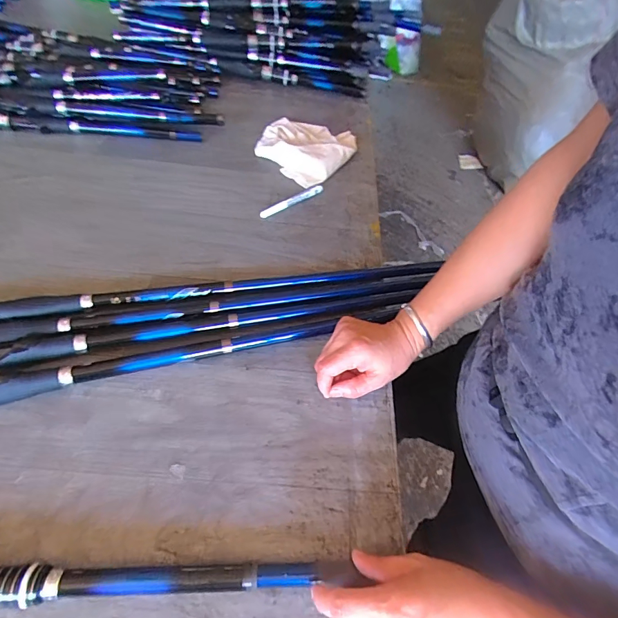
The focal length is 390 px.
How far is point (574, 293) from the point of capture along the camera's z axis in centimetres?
22.9

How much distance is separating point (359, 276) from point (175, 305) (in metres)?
0.245

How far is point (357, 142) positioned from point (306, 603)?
0.697m

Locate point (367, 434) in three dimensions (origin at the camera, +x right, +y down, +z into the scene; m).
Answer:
(0.063, 0.136, 0.417)

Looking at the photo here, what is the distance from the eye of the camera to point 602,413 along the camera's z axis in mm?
211

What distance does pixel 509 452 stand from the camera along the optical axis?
1.062ft

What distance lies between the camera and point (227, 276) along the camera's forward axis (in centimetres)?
53.0

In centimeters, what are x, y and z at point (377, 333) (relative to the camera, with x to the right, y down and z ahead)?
(7.8, 2.8, 43.6)

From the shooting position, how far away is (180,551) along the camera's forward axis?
0.343 m

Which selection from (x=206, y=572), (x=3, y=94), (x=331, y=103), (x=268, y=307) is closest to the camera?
(x=206, y=572)

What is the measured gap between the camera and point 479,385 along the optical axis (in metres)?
0.367

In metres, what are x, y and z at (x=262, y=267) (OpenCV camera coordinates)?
(-0.065, -0.058, 0.540)

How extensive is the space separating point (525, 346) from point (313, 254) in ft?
1.101

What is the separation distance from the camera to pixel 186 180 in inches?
25.46

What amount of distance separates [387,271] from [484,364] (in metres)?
0.208

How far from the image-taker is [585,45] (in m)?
1.715

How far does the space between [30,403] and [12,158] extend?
43.3 centimetres

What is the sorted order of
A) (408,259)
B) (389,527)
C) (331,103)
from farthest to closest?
(408,259), (331,103), (389,527)

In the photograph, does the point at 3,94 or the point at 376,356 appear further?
the point at 3,94

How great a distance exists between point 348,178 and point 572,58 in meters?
1.824

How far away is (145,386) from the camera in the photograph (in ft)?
1.398

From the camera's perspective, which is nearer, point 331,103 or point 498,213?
point 498,213

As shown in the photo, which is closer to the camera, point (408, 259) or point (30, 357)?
point (30, 357)
